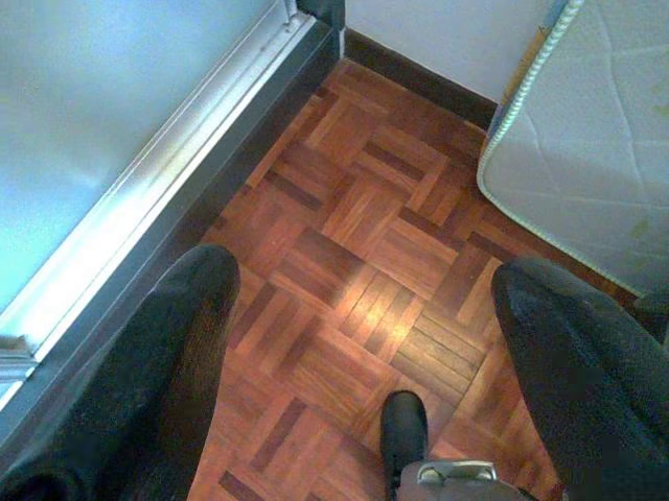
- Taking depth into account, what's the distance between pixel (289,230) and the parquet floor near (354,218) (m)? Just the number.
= 0.114
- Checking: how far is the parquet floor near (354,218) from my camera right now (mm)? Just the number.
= 729
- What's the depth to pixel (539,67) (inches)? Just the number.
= 16.2
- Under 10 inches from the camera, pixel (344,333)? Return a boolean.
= false
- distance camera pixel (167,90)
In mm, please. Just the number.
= 590
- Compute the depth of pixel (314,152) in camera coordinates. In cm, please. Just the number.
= 76.5
